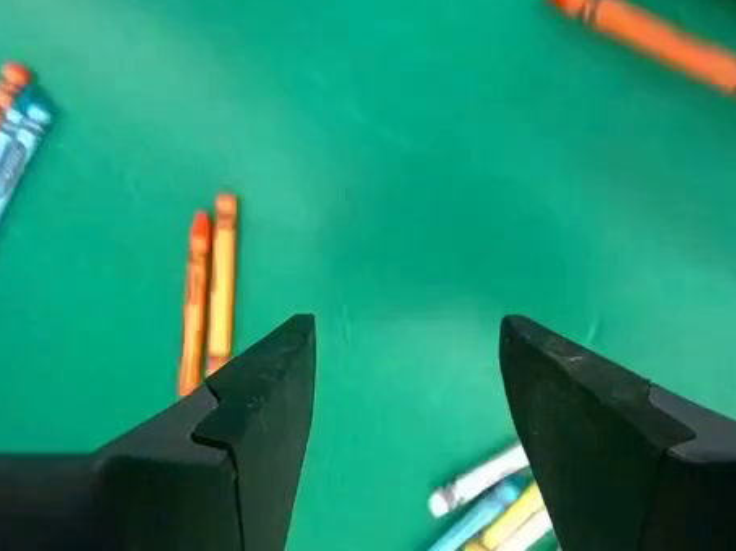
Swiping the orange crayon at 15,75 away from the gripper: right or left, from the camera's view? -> left
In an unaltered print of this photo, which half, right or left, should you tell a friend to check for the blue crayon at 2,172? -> left
